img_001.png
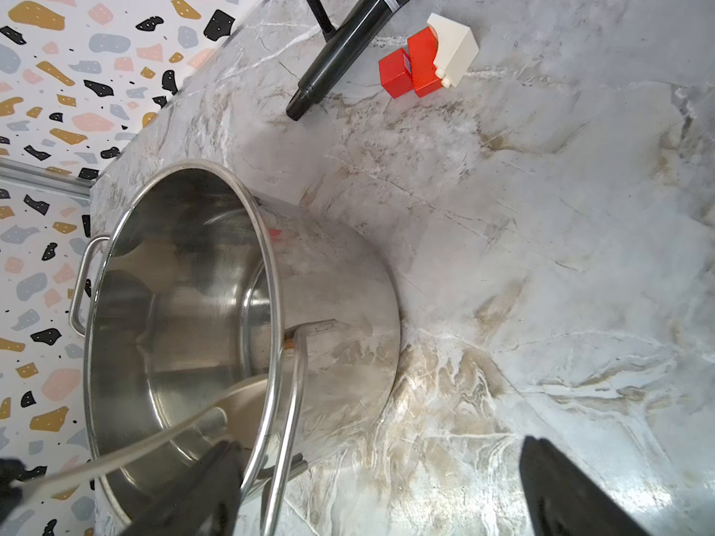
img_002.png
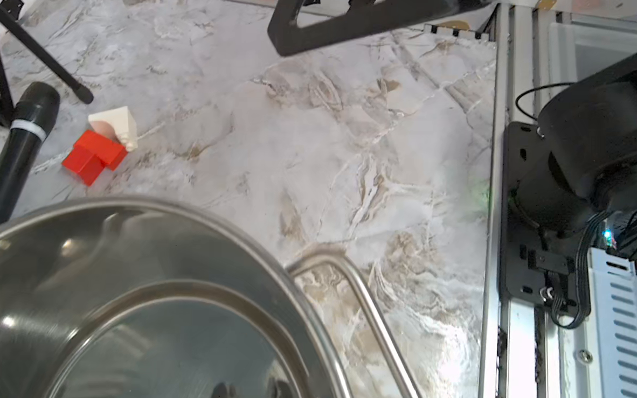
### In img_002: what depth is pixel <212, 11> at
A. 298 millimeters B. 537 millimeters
B. 537 millimeters

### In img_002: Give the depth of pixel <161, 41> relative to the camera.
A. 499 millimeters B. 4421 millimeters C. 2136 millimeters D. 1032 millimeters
A. 499 millimeters

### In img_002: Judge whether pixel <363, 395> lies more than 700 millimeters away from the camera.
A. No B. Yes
A. No

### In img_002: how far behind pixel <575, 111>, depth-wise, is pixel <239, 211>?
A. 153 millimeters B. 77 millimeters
B. 77 millimeters

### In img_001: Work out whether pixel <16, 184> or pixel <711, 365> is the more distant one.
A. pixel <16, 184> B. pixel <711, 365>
A. pixel <16, 184>

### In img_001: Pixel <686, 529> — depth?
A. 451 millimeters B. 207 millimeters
B. 207 millimeters

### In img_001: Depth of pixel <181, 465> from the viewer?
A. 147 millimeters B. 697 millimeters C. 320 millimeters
C. 320 millimeters

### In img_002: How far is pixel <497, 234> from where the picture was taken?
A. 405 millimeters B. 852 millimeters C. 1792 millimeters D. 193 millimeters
A. 405 millimeters

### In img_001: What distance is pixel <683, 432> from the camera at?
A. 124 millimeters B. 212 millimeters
B. 212 millimeters

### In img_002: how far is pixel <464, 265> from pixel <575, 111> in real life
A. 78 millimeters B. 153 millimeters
B. 153 millimeters

